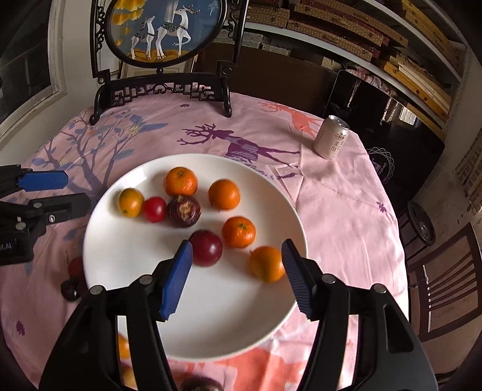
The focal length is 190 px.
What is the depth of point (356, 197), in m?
0.300
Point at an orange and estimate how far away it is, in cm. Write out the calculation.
Pixel: (224, 194)
Edges: (208, 194), (240, 194)
Size in pixels = 240 - 208 = 32 px
Actual size ≈ 4.0 cm
Depth = focal length * actual size / size in pixels = 190 * 4.0 / 32 = 23.8 cm
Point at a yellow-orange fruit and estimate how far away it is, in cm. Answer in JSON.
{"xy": [130, 202], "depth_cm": 18.8}
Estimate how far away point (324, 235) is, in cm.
24.4
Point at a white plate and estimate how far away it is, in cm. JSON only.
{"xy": [216, 315], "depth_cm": 15.8}
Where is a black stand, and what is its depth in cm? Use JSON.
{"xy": [163, 87], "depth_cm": 41.0}
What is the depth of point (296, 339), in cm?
15.0
